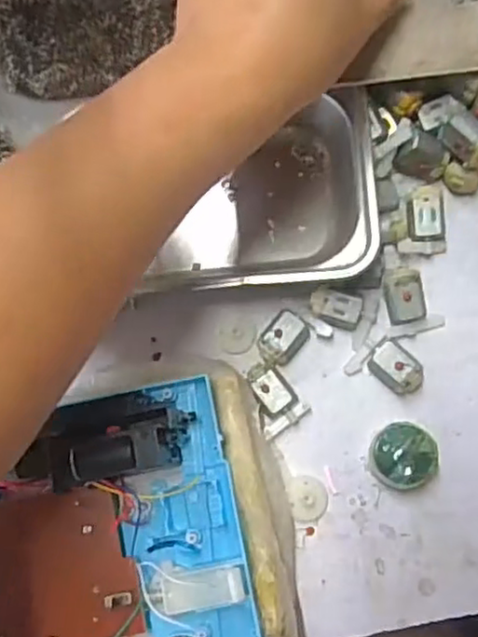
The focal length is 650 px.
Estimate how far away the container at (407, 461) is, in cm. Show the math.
Opposite edges: (367, 457), (439, 457)
True span ≈ 3.7 cm
Span in pixels = 439 − 367 = 72 px
Depth = focal length × true span ÷ span in pixels = 650 × 3.7 ÷ 72 = 33.4 cm
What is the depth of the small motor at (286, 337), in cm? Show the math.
Opposite edges: (302, 317), (265, 362)
True span ≈ 3.1 cm
Span in pixels = √((302 − 265)² + (362 − 317)²) = 58 px
Depth = focal length × true span ÷ span in pixels = 650 × 3.1 ÷ 58 = 34.7 cm
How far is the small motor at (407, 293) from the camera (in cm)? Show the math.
Opposite edges: (398, 268), (410, 324)
True span ≈ 3.0 cm
Span in pixels = √((410 − 398)² + (324 − 268)²) = 57 px
Depth = focal length × true span ÷ span in pixels = 650 × 3.0 ÷ 57 = 34.2 cm
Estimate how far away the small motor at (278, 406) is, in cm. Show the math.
Opposite edges: (251, 367), (296, 424)
True span ≈ 3.8 cm
Span in pixels = √((296 − 251)² + (424 − 367)²) = 73 px
Depth = focal length × true span ÷ span in pixels = 650 × 3.8 ÷ 73 = 33.8 cm
